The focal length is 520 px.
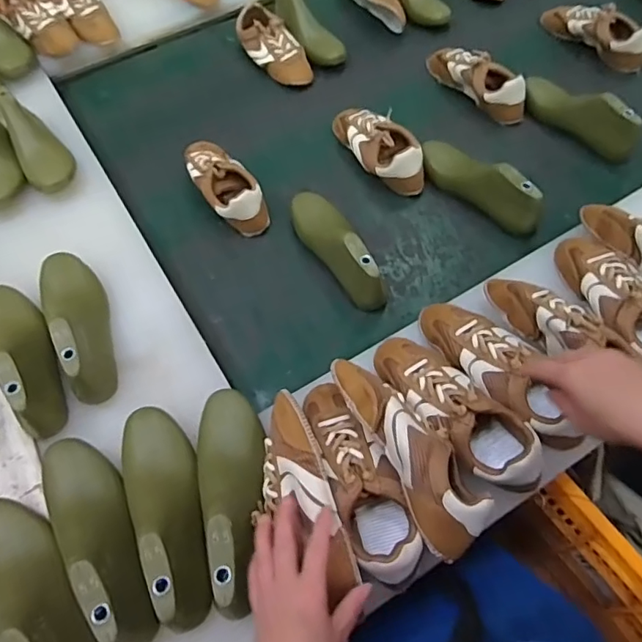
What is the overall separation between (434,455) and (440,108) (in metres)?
0.719

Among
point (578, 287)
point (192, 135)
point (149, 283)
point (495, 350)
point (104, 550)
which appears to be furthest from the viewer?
point (192, 135)

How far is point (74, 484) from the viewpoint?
0.558m

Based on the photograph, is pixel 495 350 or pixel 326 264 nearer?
pixel 495 350

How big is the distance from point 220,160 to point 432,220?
1.133 feet

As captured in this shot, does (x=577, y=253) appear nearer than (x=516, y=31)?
Yes

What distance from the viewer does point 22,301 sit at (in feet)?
2.257

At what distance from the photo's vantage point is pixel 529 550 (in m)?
0.898

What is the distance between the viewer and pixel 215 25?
112.3 centimetres

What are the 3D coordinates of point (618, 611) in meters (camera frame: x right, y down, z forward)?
(0.433, 0.422, 0.748)

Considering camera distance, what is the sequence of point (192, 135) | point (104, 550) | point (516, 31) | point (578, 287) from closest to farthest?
point (104, 550) < point (578, 287) < point (192, 135) < point (516, 31)

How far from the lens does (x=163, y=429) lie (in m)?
0.582

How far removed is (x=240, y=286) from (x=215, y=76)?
1.682 ft

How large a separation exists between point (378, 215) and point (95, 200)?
1.469ft

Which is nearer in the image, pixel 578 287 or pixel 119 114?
pixel 578 287

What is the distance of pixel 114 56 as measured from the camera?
3.355 ft

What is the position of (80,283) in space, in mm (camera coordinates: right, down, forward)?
(-316, -50, 678)

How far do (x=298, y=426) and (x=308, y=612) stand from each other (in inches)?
6.75

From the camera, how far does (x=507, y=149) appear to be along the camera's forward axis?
90.6 cm

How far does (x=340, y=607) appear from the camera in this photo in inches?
17.11

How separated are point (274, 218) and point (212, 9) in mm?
583

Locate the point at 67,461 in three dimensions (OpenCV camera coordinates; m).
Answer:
(-0.283, 0.157, 0.575)

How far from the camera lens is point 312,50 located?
1006 mm
